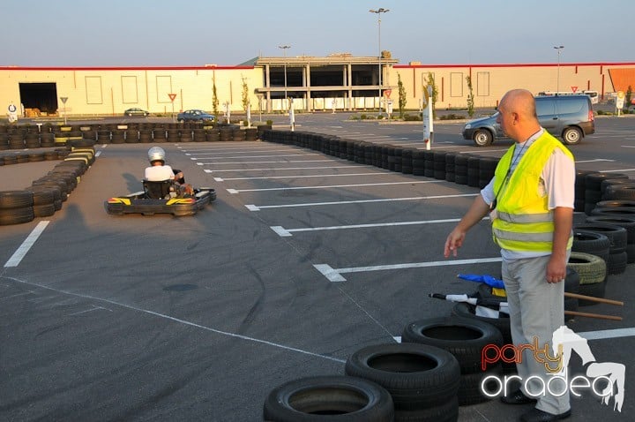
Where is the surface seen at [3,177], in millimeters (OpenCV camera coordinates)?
(-9207, -971, 19562)

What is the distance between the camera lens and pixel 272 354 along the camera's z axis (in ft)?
16.9

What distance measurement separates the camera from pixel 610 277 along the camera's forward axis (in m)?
6.99

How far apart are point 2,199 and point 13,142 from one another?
929 inches

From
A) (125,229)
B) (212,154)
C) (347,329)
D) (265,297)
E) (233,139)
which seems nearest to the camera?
(347,329)

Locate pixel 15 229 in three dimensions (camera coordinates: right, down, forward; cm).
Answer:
(-486, 31, 1073)

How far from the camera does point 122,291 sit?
706 centimetres

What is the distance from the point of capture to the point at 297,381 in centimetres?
373

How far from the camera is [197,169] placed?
20.8 m

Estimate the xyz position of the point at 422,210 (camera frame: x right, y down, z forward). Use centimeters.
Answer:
(185, -1, 1181)

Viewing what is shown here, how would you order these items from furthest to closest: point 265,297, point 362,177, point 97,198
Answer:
point 362,177
point 97,198
point 265,297

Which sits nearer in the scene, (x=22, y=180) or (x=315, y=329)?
(x=315, y=329)

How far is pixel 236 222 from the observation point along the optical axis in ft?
36.4

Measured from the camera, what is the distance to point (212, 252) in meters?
8.92

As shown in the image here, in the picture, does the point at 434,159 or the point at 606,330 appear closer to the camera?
the point at 606,330

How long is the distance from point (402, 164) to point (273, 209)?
20.5 ft

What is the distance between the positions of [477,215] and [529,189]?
50 centimetres

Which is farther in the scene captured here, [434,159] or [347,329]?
[434,159]

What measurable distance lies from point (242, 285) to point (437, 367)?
145 inches

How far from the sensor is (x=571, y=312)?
16.7 ft

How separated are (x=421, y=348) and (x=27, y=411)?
8.33 feet

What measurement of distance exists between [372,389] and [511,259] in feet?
3.60

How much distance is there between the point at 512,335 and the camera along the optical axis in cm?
407
